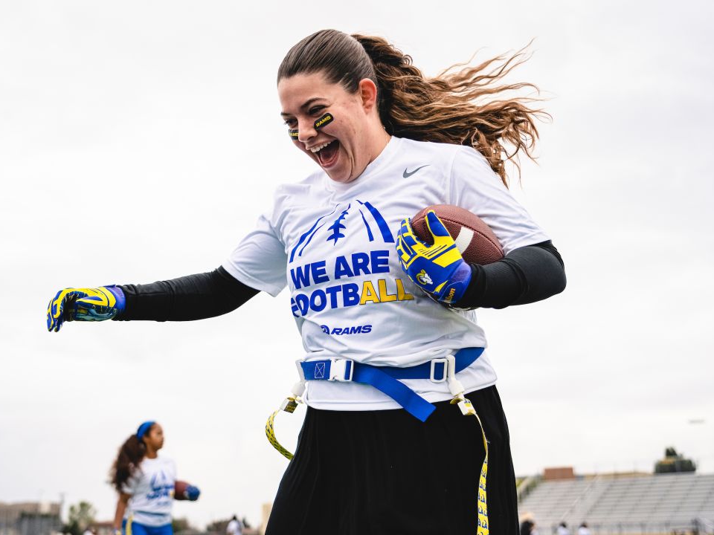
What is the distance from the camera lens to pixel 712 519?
43174mm

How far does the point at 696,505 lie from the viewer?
4511 cm

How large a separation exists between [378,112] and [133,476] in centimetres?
729

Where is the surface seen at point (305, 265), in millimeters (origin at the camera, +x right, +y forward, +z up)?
(-182, 3115, 7)

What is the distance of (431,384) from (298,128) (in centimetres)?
103

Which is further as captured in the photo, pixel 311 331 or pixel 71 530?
pixel 71 530

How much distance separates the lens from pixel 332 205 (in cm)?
325

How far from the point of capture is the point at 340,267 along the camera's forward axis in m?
3.00

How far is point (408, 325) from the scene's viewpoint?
9.64 feet

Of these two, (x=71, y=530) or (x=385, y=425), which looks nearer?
(x=385, y=425)

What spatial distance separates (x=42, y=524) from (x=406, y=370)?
20927mm

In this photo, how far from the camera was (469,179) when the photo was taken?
3.12 meters

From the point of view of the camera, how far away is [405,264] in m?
2.80

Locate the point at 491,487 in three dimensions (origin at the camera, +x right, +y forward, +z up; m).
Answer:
(0.44, 2.95, -0.73)

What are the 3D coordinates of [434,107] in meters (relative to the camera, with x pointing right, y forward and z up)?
(0.31, 3.60, 0.65)

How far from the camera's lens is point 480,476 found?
2840 mm

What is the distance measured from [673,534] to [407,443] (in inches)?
1596

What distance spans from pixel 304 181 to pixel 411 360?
0.98m

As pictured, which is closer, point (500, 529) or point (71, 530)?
point (500, 529)

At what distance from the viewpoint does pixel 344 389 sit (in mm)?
2979

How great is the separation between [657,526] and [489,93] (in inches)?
1719
